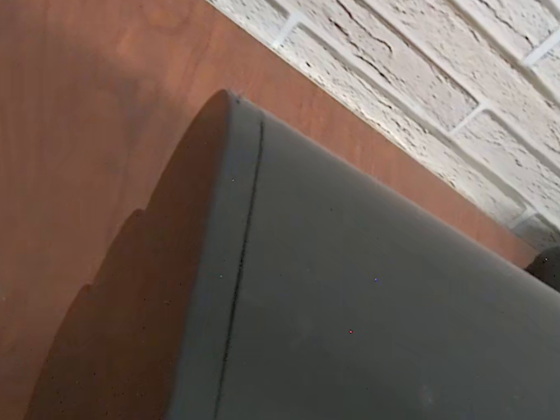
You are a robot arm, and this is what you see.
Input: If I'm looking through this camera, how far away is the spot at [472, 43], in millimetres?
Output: Looks like 468 mm.
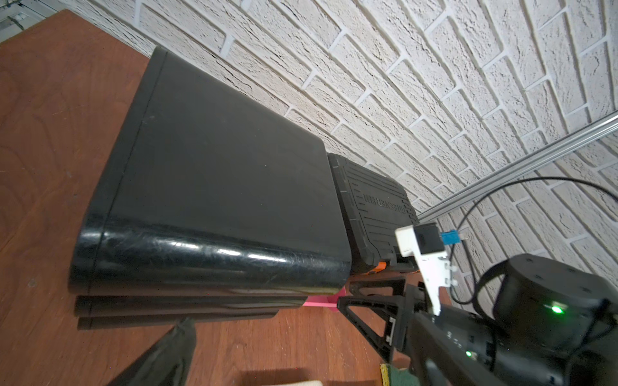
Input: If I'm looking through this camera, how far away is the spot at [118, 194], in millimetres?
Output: Looks like 118 mm.
